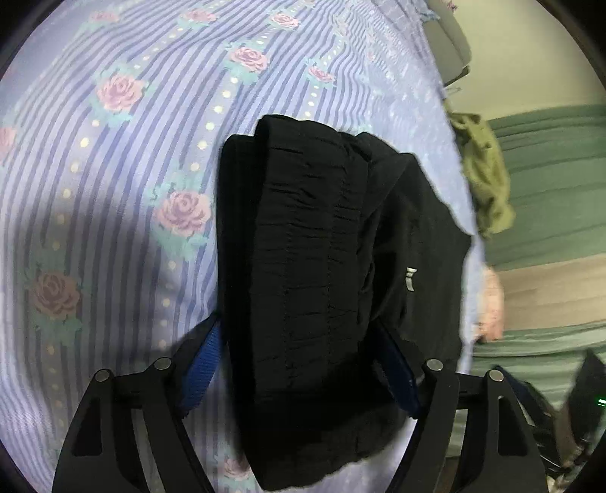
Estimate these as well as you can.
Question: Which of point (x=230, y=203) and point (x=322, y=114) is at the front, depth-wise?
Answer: point (x=230, y=203)

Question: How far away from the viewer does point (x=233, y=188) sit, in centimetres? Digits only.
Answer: 8.1

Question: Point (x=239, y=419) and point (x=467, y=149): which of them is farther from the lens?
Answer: point (x=467, y=149)

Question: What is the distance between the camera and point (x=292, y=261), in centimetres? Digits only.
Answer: 7.8

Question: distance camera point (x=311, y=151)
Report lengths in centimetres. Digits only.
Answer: 7.4

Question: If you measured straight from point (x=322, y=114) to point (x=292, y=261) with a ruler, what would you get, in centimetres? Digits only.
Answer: 9.7

